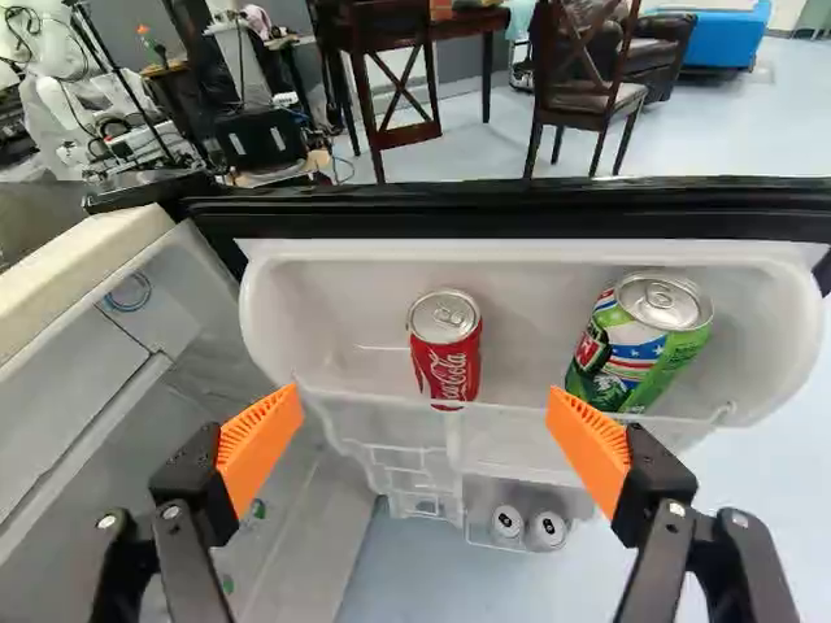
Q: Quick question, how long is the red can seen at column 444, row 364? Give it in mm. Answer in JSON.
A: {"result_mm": 92}
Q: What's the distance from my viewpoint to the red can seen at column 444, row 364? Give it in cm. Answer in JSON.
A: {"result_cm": 22.5}
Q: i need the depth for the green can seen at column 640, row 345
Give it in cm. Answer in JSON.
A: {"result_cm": 18.7}
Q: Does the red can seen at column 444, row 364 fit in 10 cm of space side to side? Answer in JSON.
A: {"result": true}
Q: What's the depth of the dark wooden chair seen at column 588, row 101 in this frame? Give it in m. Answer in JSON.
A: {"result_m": 1.390}
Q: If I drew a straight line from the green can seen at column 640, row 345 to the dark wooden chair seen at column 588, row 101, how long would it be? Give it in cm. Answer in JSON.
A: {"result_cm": 168.5}
